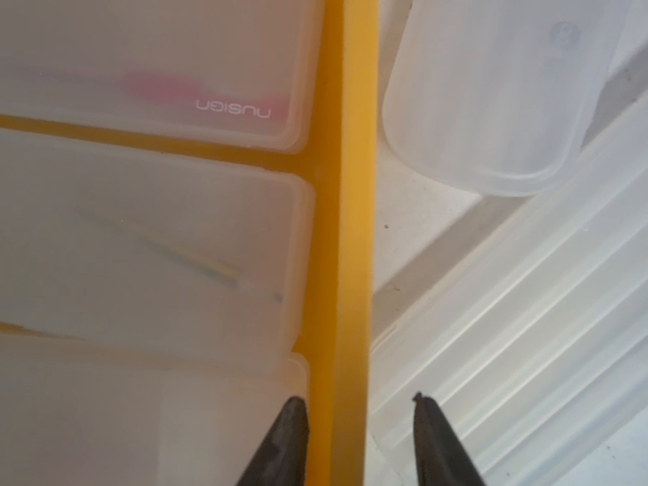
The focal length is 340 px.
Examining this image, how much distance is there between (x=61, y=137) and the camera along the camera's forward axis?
0.148 meters

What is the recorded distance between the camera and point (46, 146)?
149 millimetres

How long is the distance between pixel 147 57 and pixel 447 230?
0.440 feet

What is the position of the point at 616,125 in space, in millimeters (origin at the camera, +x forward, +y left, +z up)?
(121, -116, 44)

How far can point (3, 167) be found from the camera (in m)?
0.152

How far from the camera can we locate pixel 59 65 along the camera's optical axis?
0.142m

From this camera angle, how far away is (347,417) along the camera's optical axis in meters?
0.077

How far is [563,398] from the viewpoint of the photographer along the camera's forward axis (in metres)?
0.135

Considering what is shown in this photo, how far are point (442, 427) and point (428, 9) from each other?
13.7cm

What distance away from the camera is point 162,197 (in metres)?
0.141

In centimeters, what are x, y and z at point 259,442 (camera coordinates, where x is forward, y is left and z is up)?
(14.1, 2.3, -7.1)

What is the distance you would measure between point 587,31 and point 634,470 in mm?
168

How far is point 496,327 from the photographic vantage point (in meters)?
0.137

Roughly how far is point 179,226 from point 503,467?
16.1 cm

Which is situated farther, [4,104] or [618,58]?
[4,104]

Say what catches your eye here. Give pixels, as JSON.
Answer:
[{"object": "yellow box", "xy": [349, 185]}]
